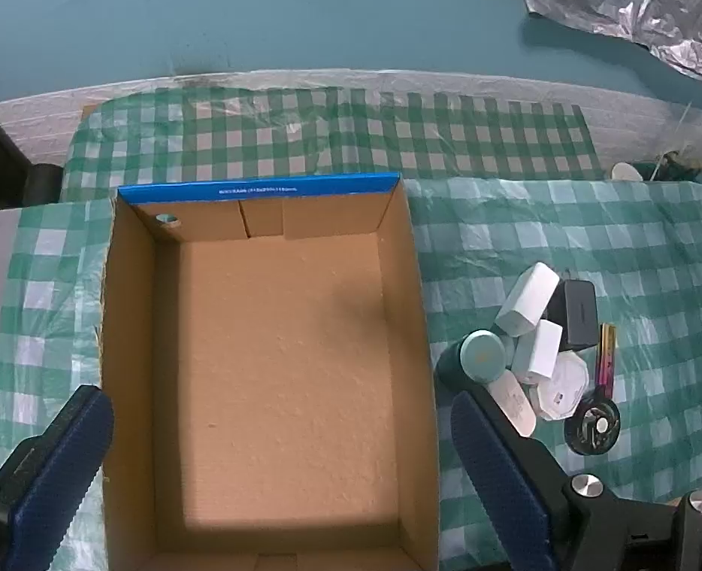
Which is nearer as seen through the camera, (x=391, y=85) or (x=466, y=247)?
(x=466, y=247)

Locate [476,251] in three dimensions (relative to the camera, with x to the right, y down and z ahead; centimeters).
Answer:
(12.7, -3.3, 45.4)

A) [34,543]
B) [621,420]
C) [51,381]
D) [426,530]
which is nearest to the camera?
[34,543]

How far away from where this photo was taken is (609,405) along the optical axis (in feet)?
1.307

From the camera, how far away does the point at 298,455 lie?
14.83 inches

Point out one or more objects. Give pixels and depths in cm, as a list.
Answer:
- cardboard box (268, 356): 39.8 cm

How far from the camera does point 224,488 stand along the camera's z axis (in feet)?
1.180

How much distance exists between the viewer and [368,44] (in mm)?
781

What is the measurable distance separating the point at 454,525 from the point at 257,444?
194mm

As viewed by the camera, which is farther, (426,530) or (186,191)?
(186,191)

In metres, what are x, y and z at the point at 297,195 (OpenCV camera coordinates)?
(-0.041, -0.069, 0.348)

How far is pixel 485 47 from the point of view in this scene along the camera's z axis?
792 mm

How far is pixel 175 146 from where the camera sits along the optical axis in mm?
817

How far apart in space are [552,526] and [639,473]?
0.463 meters

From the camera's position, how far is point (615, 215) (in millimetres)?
488

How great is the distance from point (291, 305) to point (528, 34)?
0.727 m

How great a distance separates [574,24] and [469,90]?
30.0 centimetres

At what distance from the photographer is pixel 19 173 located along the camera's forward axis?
3.005ft
